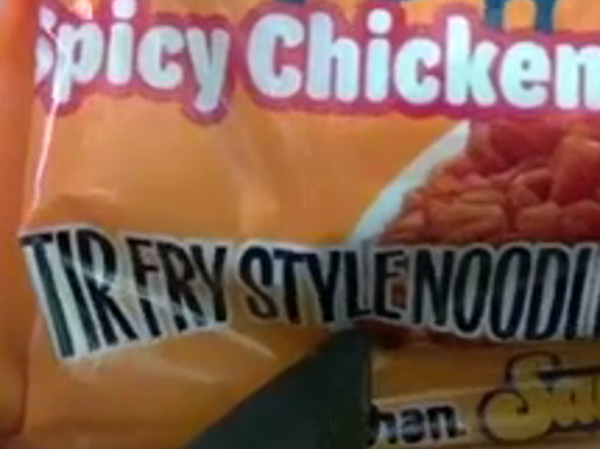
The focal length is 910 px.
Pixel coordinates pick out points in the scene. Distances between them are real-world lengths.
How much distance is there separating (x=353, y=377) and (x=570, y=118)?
34 millimetres

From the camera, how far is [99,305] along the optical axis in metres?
0.10

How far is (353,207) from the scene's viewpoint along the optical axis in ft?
0.29

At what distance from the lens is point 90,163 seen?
91mm

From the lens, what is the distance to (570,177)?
0.283ft

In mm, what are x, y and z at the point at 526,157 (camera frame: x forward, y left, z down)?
(87, -22, -7)

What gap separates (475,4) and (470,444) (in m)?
0.05

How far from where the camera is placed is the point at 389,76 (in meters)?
0.09

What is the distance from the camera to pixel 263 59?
0.09 metres

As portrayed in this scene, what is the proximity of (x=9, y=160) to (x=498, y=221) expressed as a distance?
0.166 feet

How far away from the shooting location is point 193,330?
9.5cm

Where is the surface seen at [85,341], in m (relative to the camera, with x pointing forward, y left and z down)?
(0.096, 0.022, 0.012)

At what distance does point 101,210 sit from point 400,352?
0.115 ft

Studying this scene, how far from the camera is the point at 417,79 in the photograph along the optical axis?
88mm

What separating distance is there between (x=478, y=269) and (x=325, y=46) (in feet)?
0.09

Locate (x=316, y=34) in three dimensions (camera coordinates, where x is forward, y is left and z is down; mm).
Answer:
(90, -2, -19)

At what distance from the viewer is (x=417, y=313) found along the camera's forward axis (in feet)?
0.31

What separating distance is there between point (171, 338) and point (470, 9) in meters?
0.04
